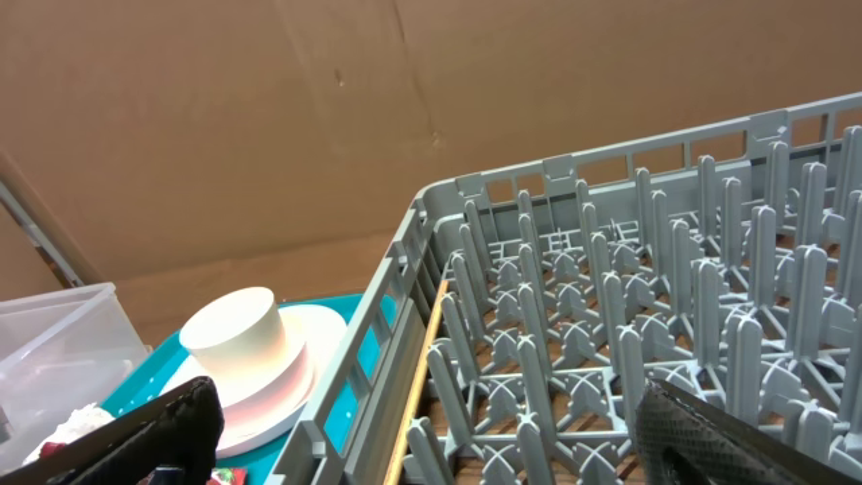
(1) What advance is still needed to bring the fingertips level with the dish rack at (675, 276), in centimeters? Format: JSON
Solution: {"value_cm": 21.1}
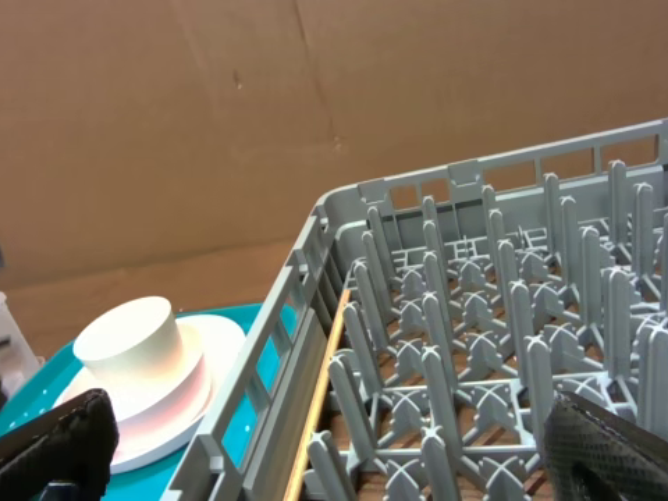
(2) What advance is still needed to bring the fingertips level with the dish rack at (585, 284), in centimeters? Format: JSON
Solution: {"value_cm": 21.2}
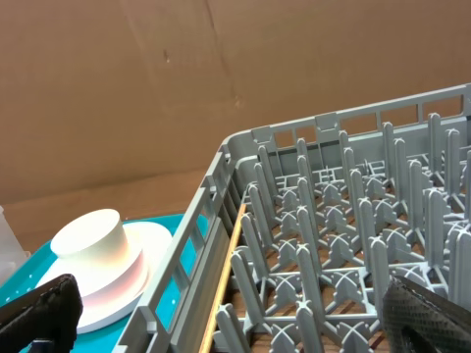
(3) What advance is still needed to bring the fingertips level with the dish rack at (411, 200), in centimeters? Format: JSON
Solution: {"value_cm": 21.2}
